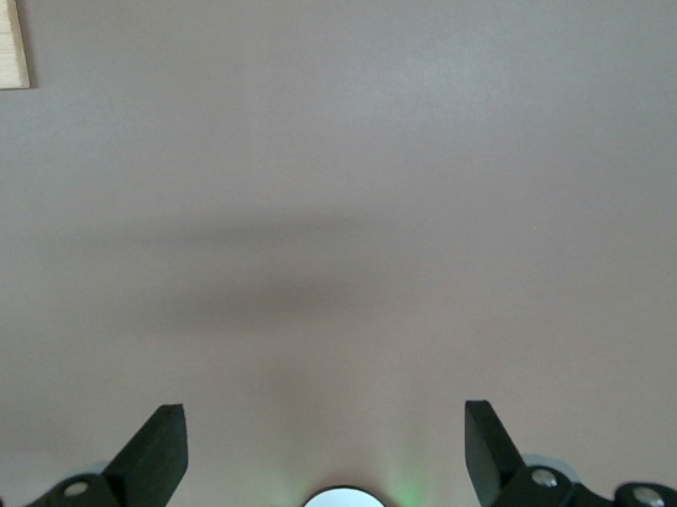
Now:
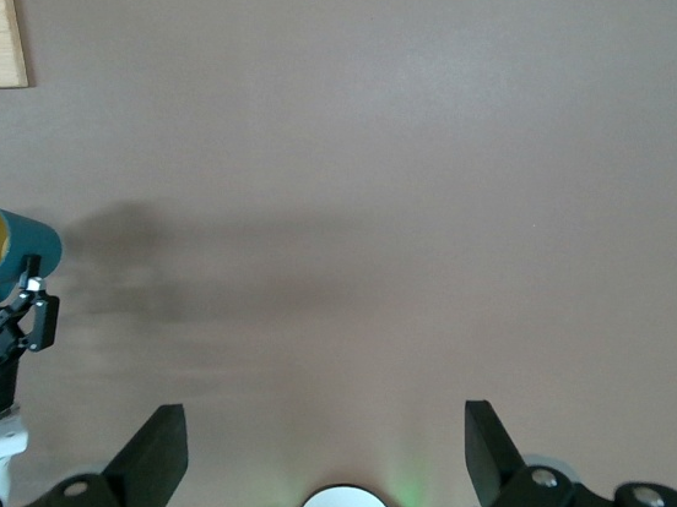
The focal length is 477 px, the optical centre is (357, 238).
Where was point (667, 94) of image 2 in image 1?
[666, 97]
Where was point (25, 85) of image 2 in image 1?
[26, 86]
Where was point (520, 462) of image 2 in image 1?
on the gripper
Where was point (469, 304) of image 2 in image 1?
[469, 305]
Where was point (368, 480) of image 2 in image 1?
[368, 481]
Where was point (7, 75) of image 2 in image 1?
[9, 76]
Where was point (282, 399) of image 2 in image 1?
[283, 400]
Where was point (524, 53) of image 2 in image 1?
[524, 55]
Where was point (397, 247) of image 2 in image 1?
[398, 249]
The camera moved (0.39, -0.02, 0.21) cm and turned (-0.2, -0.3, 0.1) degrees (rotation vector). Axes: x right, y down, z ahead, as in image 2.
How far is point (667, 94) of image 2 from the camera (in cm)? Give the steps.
Match in image 1: (666, 97)
Lens distortion: small
With the camera's turn undone = (666, 97) rotated by (0.2, 0.3, -0.1) degrees = (670, 94)
Parallax in x = 670 - 667 = 3 px, too small to triangulate
Depth: about 58.9 cm
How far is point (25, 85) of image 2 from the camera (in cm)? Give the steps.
Match in image 1: (26, 86)
Lens distortion: small
With the camera's turn undone = (26, 86) rotated by (0.2, 0.3, -0.1) degrees = (29, 85)
Parallax in x = 29 - 25 = 4 px, too small to triangulate
Depth: about 59.4 cm
